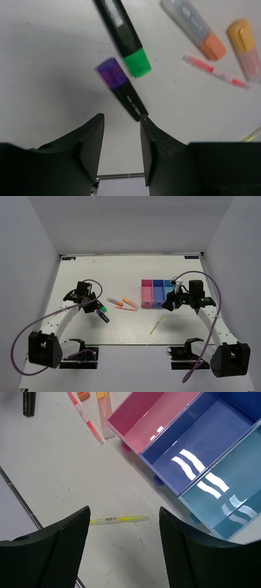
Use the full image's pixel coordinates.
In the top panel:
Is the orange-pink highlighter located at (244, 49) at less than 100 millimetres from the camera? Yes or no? no
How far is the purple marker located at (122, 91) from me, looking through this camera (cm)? 20.8
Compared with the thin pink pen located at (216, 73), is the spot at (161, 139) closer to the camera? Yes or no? yes
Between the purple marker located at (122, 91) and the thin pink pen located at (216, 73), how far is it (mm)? 155
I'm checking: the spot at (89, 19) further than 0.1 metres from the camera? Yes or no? yes
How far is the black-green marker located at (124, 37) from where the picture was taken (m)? 0.177
